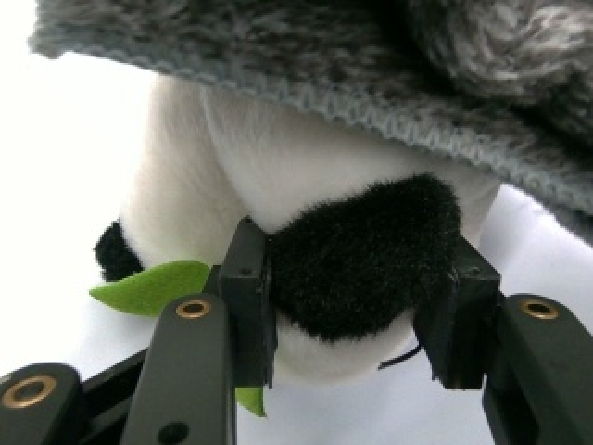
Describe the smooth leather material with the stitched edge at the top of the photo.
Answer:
The material with the stitched edge is not smooth leather; it is fuzzy, grey and fur-like.
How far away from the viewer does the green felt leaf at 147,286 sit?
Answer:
approximately 127 mm
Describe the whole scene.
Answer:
A white plush toy with black patches rests on a plain white surface, with green leaf-shaped pieces showing near it. A fuzzy grey fabric with a stitched edge hangs over the top of the toy. Two dark gripper jaws reach in from the bottom and hold one of the black patches.
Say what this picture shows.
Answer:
A black gripper is closed around a black patch on a white plush toy, which is partly covered by a grey fuzzy cloth.
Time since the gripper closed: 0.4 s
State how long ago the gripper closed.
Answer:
0.4 s
